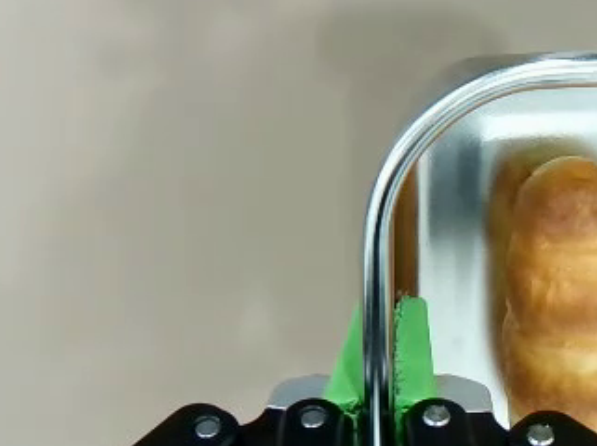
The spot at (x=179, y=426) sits 107 mm from the camera.
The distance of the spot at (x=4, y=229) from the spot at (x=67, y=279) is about 49 mm.
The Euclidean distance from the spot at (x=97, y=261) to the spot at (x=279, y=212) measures 110 mm.
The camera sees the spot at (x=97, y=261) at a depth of 379 mm.
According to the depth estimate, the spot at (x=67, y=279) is 383 mm from the camera.
